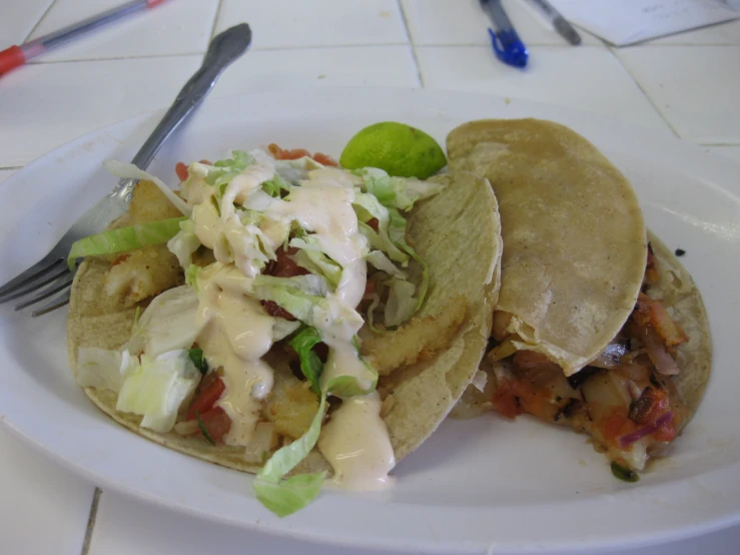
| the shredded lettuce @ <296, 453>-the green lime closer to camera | shredded lettuce |
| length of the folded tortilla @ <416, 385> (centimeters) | 13.1 |
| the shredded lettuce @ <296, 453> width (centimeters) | 1.4 |
